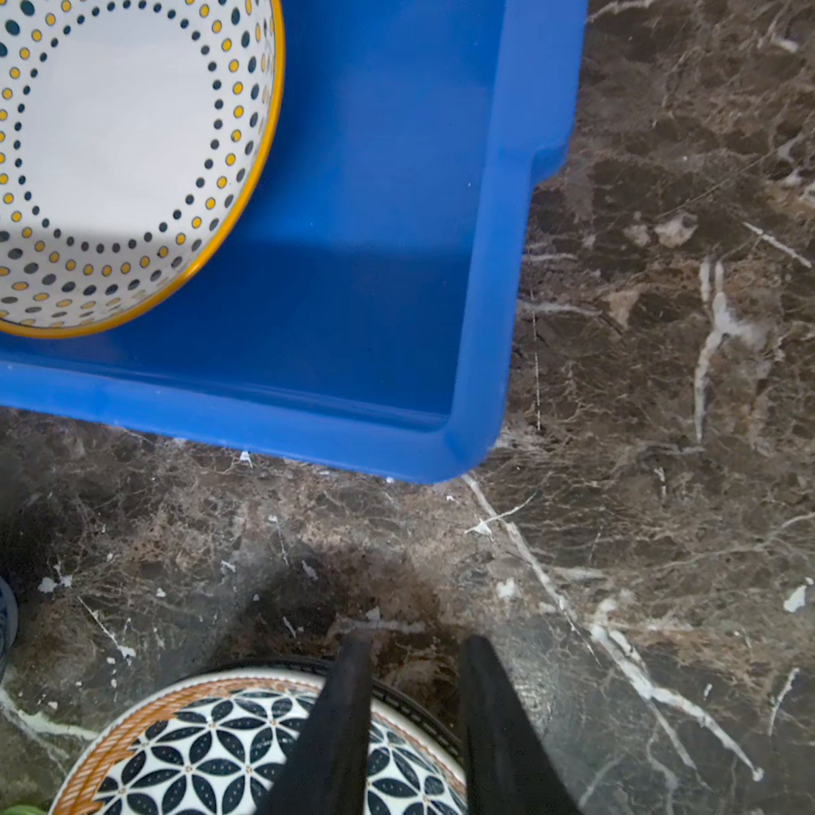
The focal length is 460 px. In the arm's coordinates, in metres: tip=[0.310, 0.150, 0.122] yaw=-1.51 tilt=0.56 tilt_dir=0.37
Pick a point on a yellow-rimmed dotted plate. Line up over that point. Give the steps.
Yellow-rimmed dotted plate: at (75, 123)
Where the gripper would land: (460, 539)
Error right in the image ≈ -0.185 m
Error up in the image ≈ 0.189 m
Image right, in the arm's axes = (cos(yaw), sin(yaw)) = (cos(-1.51), sin(-1.51)) = (0.061, -0.998)
Image up, in the arm's axes = (-sin(yaw), cos(yaw)) = (0.998, 0.061)
Move = error right × image right + error up × image up = -0.185 × (0.061, -0.998) + 0.189 × (0.998, 0.061) = (0.177, 0.196) m
Target = tip + move = (0.310, 0.150) + (0.177, 0.196) = (0.487, 0.346) m
Distance to move = √(0.177² + 0.196²) = 0.264 m
Lined up before the move (within 0.02 m)? 0.264 ≥ 0.02, so no
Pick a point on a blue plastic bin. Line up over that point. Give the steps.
Blue plastic bin: at (329, 349)
Where the gripper would land: (460, 539)
Error right in the image ≈ -0.059 m
Error up in the image ≈ 0.082 m
Image right, in the arm's axes = (cos(yaw), sin(yaw)) = (cos(-1.51), sin(-1.51)) = (0.061, -0.998)
Image up, in the arm's axes = (-sin(yaw), cos(yaw)) = (0.998, 0.061)
Move = error right × image right + error up × image up = -0.059 × (0.061, -0.998) + 0.082 × (0.998, 0.061) = (0.078, 0.064) m
Target = tip + move = (0.310, 0.150) + (0.078, 0.064) = (0.388, 0.214) m
Distance to move = √(0.078² + 0.064²) = 0.101 m
Lined up before the move (within 0.02 m)? 0.101 ≥ 0.02, so no
